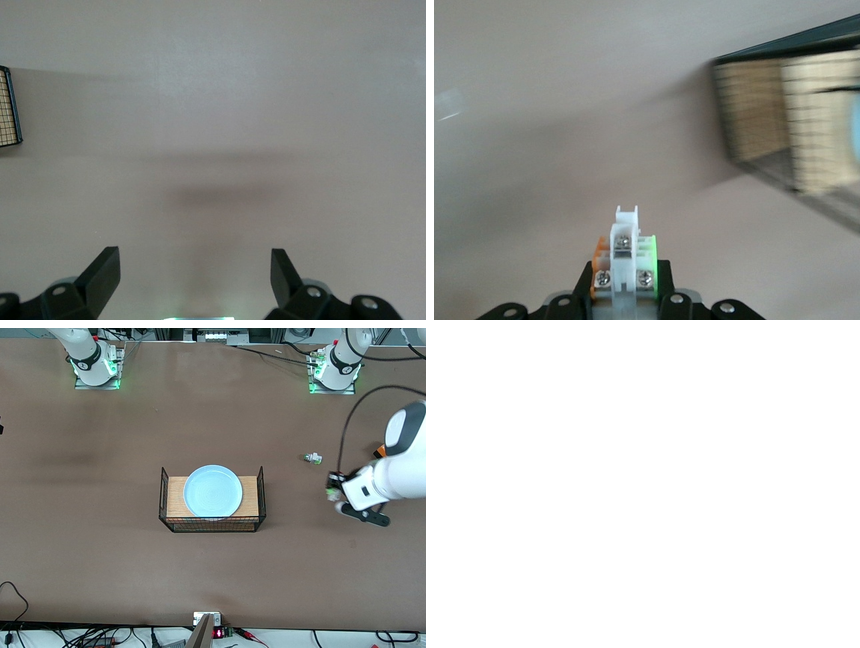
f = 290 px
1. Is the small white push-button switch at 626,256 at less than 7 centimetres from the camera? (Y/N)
N
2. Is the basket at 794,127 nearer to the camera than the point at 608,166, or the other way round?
the basket at 794,127
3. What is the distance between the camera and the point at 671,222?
47.1 centimetres
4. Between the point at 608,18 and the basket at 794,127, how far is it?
25.9 centimetres
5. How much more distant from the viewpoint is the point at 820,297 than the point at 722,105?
15.8 centimetres
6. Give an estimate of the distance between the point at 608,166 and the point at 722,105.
19.1 centimetres
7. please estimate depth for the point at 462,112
36.6 centimetres
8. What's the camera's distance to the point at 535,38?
36.1 centimetres
